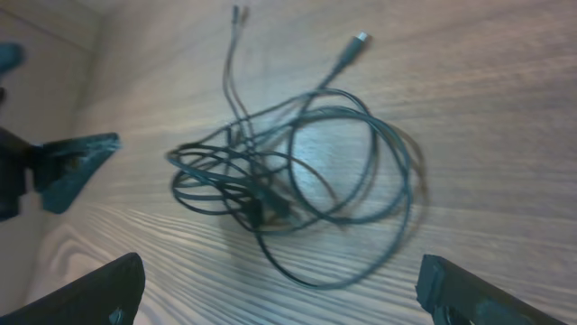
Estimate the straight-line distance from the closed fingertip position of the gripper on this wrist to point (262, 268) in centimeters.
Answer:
19.0

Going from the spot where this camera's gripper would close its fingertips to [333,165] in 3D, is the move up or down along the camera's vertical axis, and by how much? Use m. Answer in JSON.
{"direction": "up", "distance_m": 0.032}

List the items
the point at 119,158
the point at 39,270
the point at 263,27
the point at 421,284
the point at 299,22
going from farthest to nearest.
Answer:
the point at 39,270 → the point at 119,158 → the point at 263,27 → the point at 299,22 → the point at 421,284

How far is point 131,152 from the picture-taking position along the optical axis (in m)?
0.49

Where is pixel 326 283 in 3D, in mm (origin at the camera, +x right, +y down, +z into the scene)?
(33, 97, 231)

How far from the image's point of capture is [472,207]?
0.603ft

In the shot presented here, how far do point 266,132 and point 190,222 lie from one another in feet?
0.48

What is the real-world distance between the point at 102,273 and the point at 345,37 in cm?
26.8

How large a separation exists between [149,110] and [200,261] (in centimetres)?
28.5

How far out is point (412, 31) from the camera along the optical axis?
235mm

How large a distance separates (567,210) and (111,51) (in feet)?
2.67

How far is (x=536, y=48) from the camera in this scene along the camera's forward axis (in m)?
0.18

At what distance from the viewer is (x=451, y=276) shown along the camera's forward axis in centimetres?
7.9

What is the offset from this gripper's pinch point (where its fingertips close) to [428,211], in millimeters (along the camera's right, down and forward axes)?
(98, -1, 104)

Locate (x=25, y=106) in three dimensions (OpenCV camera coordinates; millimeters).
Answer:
(-589, -127, 656)

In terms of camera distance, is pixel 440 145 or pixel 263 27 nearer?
pixel 440 145

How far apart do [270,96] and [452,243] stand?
0.22 metres

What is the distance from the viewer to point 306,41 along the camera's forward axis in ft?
0.99

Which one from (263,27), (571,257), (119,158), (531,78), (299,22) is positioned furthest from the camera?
(119,158)

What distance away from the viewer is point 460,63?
207 millimetres

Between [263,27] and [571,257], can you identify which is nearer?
[571,257]

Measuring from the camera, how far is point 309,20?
30.7 centimetres

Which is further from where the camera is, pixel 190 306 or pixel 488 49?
pixel 190 306

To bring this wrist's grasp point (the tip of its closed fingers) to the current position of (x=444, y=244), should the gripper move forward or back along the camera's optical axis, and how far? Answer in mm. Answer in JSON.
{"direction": "forward", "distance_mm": 94}

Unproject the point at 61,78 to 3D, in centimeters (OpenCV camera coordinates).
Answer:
(-54.6, -20.4, 70.6)

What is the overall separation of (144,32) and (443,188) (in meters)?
0.61

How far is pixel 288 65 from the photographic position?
12.24 inches
